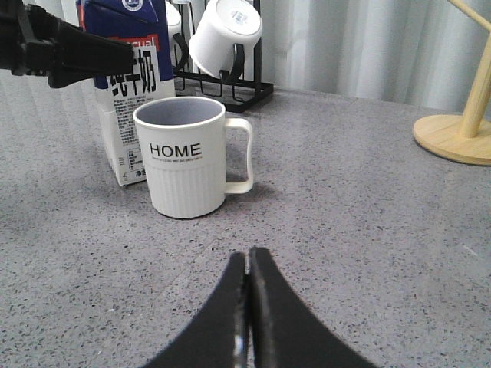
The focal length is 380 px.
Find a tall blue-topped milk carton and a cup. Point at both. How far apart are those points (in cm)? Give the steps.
Tall blue-topped milk carton: at (136, 22), depth ≈ 33.9 cm
Cup: at (179, 129), depth ≈ 30.6 cm
Difference in the image plane ≈ 10.8 cm
Depth difference = 33.9 - 30.6 = 3.3 cm
Distance = √(difference in the image plane² + depth difference²) = √(10.8² + 3.3²) = 11.3 cm
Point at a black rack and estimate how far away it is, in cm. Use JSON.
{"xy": [239, 95], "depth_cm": 68.2}
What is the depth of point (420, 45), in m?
0.622
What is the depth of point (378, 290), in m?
0.281
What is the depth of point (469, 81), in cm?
59.5
